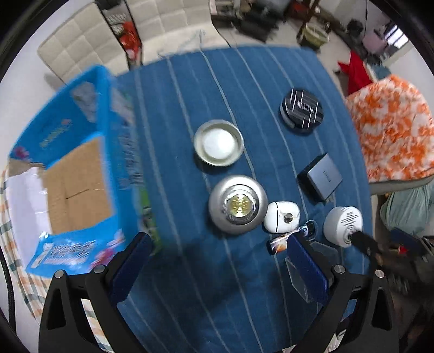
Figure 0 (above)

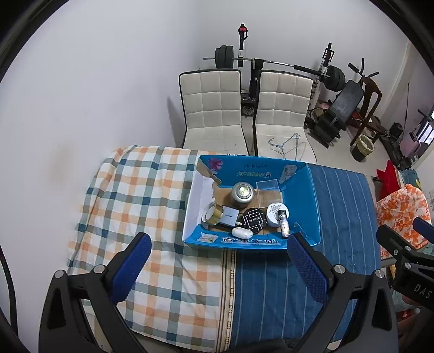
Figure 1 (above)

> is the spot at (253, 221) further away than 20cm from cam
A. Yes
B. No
A.
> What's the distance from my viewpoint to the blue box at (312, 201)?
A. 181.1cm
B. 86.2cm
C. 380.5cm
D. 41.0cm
D.
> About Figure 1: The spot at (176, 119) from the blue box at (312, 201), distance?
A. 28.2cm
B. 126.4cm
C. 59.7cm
B.
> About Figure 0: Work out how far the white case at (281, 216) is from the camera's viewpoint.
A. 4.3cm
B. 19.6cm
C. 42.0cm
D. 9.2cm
B.
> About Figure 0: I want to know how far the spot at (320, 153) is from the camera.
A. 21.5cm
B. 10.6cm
A.
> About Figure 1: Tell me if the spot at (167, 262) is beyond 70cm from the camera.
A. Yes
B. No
B.
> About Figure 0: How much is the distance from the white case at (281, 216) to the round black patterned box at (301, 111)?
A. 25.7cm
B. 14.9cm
B.
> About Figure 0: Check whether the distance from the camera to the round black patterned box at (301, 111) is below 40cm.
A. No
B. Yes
B.
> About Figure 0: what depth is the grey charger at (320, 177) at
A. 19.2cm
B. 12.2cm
A.
